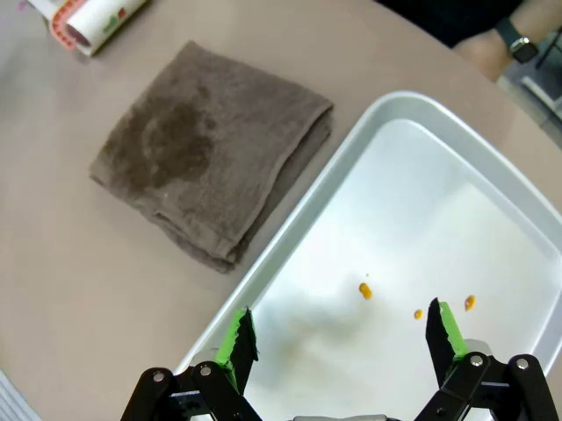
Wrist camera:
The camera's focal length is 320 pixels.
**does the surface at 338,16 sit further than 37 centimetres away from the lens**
no

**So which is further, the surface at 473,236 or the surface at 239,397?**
the surface at 473,236

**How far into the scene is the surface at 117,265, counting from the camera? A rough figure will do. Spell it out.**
twenty-five centimetres

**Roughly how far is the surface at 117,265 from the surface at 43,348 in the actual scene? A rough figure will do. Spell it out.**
thirteen centimetres

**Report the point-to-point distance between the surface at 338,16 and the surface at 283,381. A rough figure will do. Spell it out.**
thirty-five centimetres

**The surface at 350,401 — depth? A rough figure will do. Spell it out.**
twenty-two centimetres

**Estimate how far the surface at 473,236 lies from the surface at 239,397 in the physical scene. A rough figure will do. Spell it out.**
twenty-five centimetres

